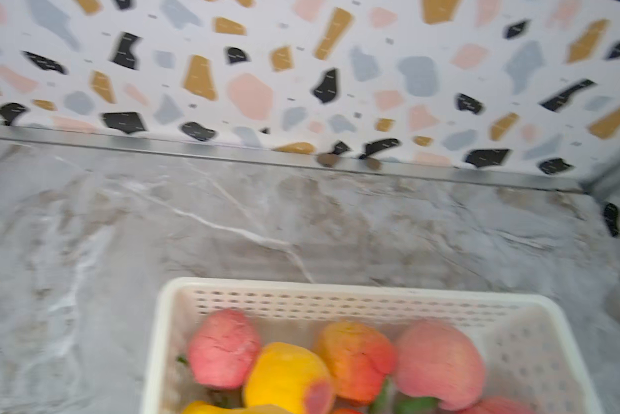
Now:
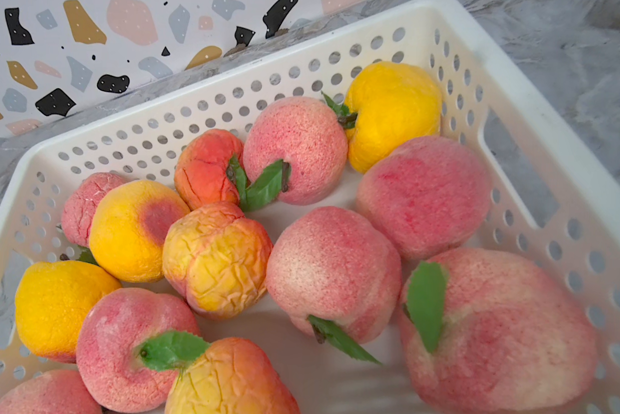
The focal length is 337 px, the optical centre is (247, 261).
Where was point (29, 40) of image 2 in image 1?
[132, 66]
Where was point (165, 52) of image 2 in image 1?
[264, 131]
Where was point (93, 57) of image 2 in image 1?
[192, 105]
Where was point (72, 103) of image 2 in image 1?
[143, 129]
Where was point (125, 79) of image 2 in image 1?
[211, 133]
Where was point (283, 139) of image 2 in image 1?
[430, 378]
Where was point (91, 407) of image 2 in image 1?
out of view
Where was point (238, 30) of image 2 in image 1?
[339, 143]
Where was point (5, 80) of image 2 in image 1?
[80, 83]
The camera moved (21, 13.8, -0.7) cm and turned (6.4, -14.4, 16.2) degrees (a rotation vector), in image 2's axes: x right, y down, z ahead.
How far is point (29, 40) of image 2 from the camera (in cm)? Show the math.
Match in image 1: (132, 66)
Lens distortion: small, but non-square pixels can throw off triangulation
Depth ≈ 44.3 cm
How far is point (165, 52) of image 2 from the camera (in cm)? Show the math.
Match in image 1: (264, 131)
Lens distortion: small, but non-square pixels can throw off triangulation
Depth ≈ 46.3 cm
